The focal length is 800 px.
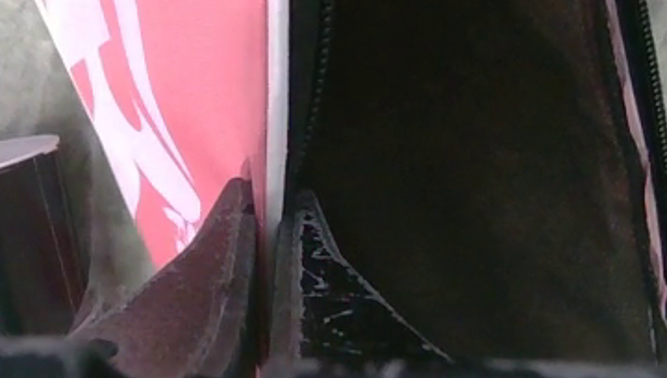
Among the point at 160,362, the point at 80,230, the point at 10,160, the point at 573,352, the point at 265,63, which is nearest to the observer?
the point at 160,362

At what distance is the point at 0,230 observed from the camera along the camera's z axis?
0.791 ft

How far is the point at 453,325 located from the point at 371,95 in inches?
3.28

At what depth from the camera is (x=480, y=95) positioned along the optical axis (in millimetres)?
259

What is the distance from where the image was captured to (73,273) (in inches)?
10.35

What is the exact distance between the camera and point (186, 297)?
0.093m

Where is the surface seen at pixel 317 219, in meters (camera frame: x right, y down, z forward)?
(-0.002, 0.004, 0.123)

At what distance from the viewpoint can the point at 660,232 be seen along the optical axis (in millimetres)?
270

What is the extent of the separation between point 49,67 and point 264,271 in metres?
0.209

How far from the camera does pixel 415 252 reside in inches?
10.76

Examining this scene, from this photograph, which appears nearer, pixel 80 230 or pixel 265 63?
pixel 265 63

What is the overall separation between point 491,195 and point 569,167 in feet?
0.087

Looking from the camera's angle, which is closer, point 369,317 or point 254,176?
point 369,317

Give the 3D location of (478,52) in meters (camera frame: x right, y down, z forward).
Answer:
(0.046, -0.044, 0.254)

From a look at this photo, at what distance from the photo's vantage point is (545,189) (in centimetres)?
26.5

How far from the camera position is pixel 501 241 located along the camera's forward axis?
0.888 ft

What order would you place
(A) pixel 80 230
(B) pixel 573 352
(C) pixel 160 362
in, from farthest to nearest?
1. (A) pixel 80 230
2. (B) pixel 573 352
3. (C) pixel 160 362

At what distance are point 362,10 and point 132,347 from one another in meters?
0.191

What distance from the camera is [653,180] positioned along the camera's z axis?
0.266 metres

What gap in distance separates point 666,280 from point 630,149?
47 mm

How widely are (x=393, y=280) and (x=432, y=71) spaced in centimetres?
7.2

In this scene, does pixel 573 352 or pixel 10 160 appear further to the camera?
pixel 573 352

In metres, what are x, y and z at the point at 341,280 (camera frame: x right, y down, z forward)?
(0.001, 0.011, 0.099)
